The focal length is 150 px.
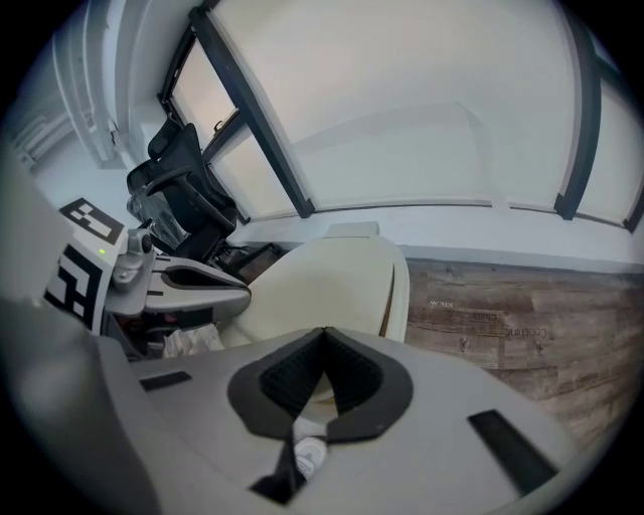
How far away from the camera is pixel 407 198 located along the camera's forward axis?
77.7 cm

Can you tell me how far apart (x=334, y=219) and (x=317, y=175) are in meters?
0.310

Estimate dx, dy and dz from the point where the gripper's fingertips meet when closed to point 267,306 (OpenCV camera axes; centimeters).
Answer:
(-5.2, 0.2, 4.2)

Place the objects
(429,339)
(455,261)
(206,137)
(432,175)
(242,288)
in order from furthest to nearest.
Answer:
(206,137) → (432,175) → (455,261) → (429,339) → (242,288)

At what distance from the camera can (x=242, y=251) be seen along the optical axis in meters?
1.123

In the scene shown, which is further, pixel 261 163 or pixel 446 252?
pixel 261 163

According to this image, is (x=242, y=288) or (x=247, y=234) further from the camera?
(x=247, y=234)

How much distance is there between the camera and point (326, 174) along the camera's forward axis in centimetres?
88.2

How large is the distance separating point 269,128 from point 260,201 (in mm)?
722

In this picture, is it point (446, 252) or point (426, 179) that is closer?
point (446, 252)

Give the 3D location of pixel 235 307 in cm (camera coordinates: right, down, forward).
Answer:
(-8.6, 5.3, 13.2)

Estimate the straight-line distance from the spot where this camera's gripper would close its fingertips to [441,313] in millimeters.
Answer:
537

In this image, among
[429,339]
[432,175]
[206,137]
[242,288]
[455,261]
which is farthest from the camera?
[206,137]

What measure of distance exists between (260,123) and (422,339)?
1250mm

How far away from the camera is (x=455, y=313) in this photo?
0.400 metres

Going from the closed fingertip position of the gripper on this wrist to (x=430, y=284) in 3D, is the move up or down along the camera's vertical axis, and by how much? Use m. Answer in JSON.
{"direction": "down", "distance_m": 0.064}

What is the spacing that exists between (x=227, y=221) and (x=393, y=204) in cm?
90.1

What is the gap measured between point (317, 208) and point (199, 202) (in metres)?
0.773

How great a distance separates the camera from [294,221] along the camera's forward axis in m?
1.144

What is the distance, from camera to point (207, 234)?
1.935 feet

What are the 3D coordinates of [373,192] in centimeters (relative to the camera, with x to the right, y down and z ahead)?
(29.8, -36.7, 84.6)

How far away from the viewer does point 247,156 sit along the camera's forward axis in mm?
974

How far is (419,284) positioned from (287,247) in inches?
32.02

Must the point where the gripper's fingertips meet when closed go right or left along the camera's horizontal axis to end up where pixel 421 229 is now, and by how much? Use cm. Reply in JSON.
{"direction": "right", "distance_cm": 44.8}

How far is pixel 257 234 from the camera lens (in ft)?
4.213

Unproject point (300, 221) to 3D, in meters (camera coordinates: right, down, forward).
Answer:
(-0.176, -0.240, 1.108)

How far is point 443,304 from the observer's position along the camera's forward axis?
43.9cm
